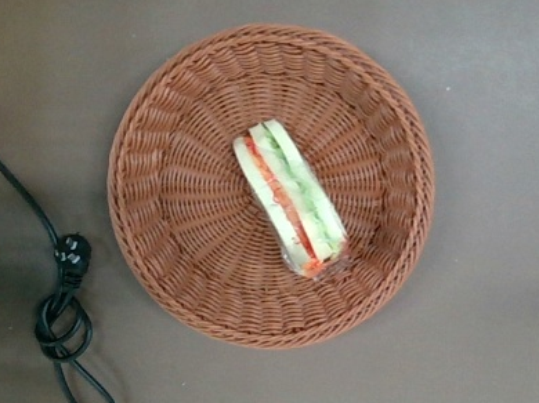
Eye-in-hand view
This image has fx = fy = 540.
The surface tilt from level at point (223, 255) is 2 deg.
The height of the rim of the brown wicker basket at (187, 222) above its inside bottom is 44 mm.
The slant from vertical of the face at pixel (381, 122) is 29 deg.
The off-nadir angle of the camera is 10 deg.
